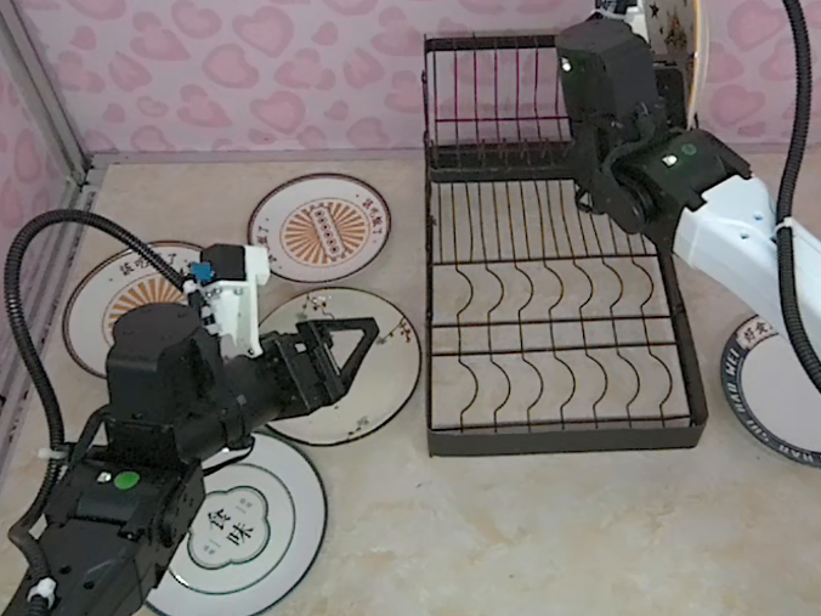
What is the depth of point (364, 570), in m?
0.88
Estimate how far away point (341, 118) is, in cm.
122.3
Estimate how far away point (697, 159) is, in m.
0.63
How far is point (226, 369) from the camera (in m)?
0.69
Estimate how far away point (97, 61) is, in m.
1.14
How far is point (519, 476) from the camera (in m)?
0.94
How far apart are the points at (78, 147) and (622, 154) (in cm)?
86.8
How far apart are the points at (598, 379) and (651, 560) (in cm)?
19.2
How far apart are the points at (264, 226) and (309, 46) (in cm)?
23.2
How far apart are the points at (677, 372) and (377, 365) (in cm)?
33.3
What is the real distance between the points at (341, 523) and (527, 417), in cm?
21.8
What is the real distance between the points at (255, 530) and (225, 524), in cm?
3.2
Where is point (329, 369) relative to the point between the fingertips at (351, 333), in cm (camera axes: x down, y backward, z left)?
1.8, 8.9, 0.6
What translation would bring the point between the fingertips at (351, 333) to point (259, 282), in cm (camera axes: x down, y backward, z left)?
-4.8, 6.4, 6.6
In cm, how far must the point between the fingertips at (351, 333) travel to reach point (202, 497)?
20.3
